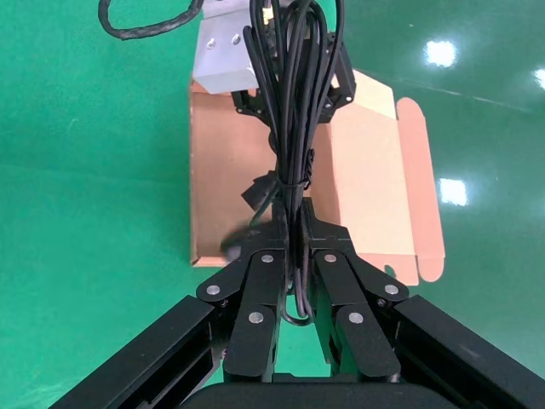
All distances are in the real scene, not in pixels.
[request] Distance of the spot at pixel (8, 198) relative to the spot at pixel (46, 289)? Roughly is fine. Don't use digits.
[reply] ten centimetres
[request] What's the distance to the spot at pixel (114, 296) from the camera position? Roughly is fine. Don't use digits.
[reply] thirty-nine centimetres
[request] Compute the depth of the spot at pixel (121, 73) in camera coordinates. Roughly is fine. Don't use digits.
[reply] forty-five centimetres
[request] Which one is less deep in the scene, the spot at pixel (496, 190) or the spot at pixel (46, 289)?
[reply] the spot at pixel (46, 289)
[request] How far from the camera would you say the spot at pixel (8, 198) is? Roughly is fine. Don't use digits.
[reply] thirty-eight centimetres
